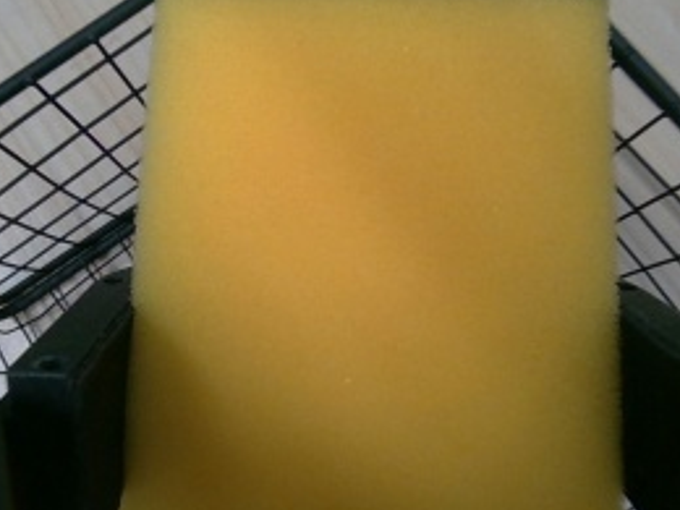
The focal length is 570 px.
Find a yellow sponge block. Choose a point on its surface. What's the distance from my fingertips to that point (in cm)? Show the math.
Where the fingertips would meet: pixel (347, 299), depth ≈ 11.2 cm
Yellow sponge block: pixel (375, 430), depth ≈ 7.6 cm
Ahead = object depth − fingertip depth = 7.6 − 11.2 = -3.6 cm
Right of the fingertips ≈ 0.1 cm
Down from the fingertips ≈ 1.5 cm
Straight-line distance = √(ahead² + right² + down²) = √((-3.6)² + 0.1² + 1.5²) = 3.9 cm
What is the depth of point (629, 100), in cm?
18.0
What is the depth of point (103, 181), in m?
0.176
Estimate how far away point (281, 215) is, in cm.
7.8
